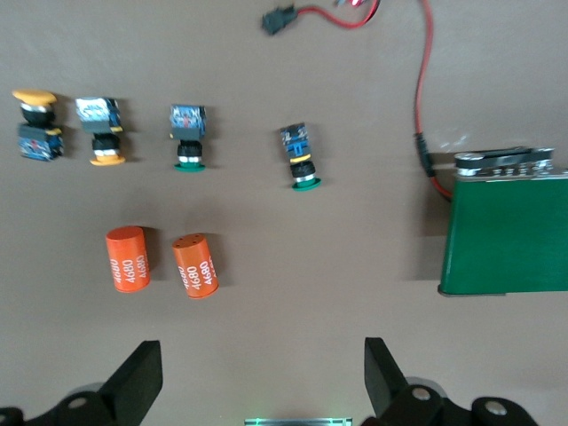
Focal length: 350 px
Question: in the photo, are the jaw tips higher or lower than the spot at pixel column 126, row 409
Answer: higher

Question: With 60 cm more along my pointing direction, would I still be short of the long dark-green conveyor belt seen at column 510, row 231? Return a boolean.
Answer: false

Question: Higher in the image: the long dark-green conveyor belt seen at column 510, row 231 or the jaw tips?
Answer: the long dark-green conveyor belt seen at column 510, row 231

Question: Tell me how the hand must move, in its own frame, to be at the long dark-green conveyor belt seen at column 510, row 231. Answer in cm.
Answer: right 27.3 cm / up 2.4 cm / forward 24.1 cm

